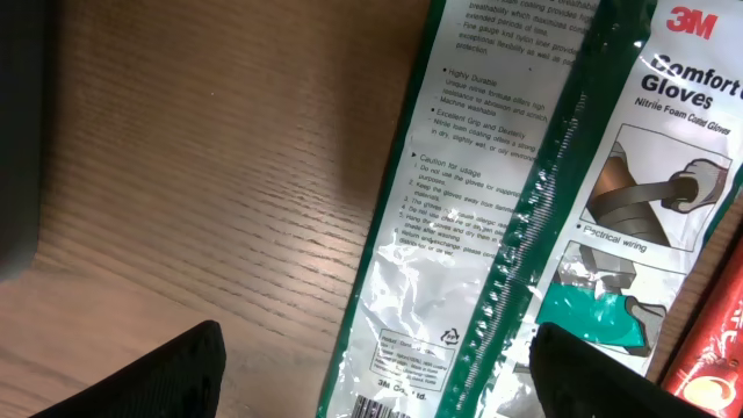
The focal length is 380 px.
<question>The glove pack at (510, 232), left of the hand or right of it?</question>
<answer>Looks like right.</answer>
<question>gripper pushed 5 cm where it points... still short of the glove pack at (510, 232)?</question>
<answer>Yes.</answer>
